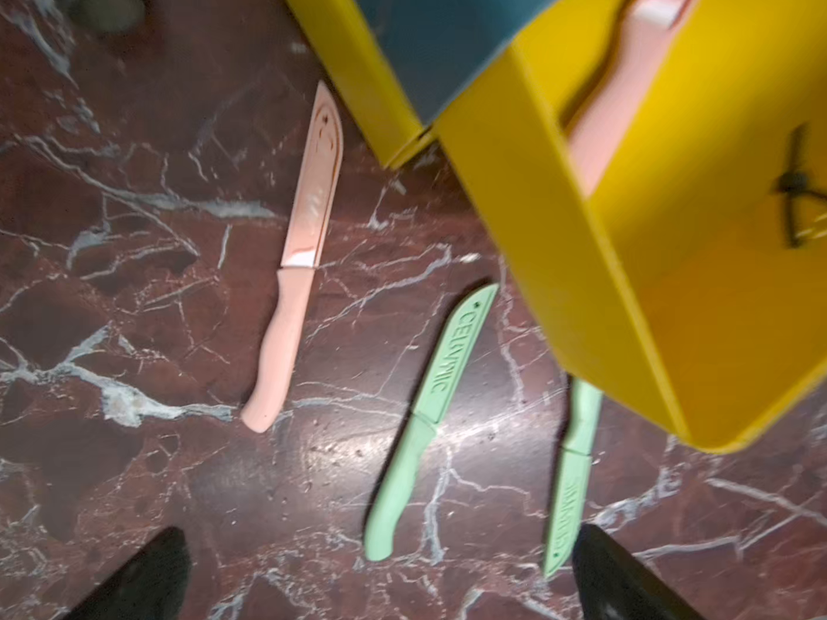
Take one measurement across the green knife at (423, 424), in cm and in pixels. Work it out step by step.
Real size ≈ 16.5 cm
Endpoints: (369, 559), (478, 288)
Size in the image = √((478 - 369)² + (559 - 288)²) = 292 px
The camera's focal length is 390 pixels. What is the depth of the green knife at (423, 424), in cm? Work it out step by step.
Distance from the camera = focal length × real size / size in the image = 390 × 16.5 / 292 = 22.0 cm
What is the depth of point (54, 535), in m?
0.216
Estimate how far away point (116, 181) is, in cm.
19.3
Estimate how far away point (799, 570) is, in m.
0.313
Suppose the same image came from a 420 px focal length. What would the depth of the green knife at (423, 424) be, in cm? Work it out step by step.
Distance from the camera = focal length × real size / size in the image = 420 × 16.5 / 292 = 23.7 cm
